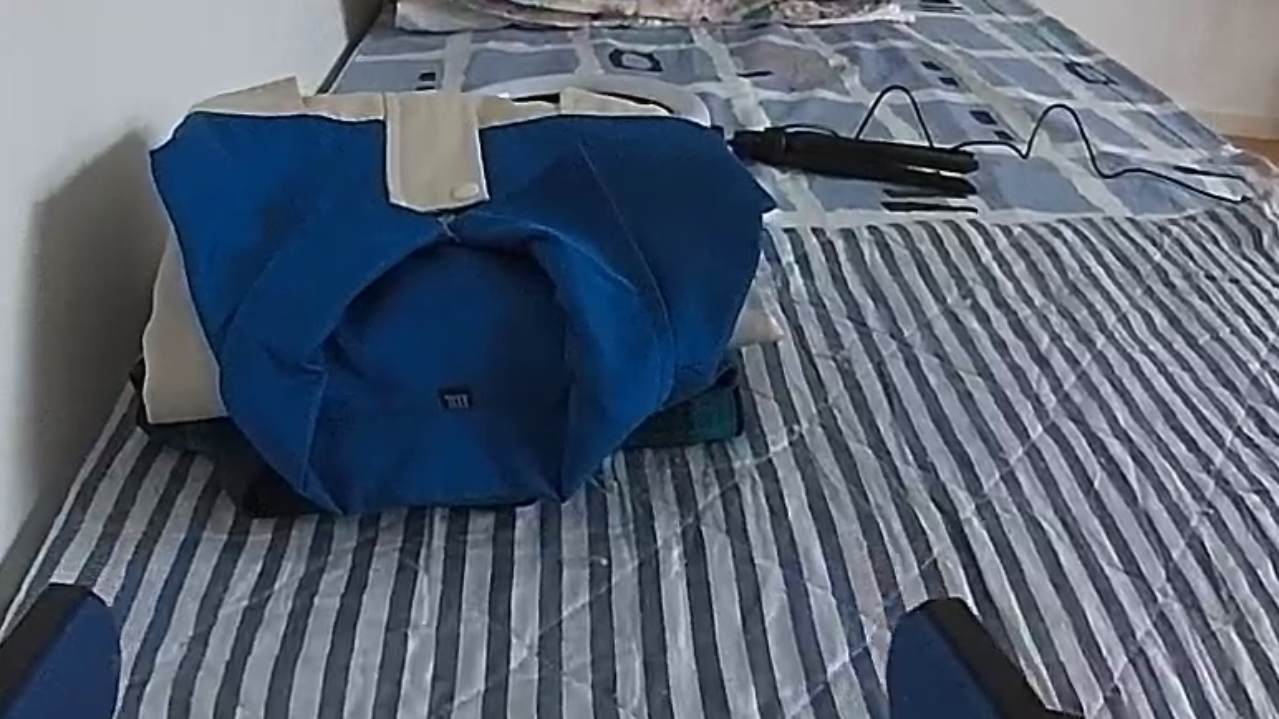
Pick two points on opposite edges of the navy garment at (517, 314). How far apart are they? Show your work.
Actual size ≈ 26.0 cm
Edge pixels: (196, 312), (738, 317)
Size in the image = √((738 - 196)² + (317 - 312)²) = 542 px
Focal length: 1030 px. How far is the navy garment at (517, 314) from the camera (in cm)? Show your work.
Distance from the camera = focal length × actual size / size in the image = 1030 × 26.0 / 542 = 49.4 cm
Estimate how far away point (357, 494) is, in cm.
46.6
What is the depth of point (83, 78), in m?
0.568
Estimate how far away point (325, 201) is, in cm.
53.9
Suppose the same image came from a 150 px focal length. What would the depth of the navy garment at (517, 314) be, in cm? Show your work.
Distance from the camera = focal length × actual size / size in the image = 150 × 26.0 / 542 = 7.2 cm
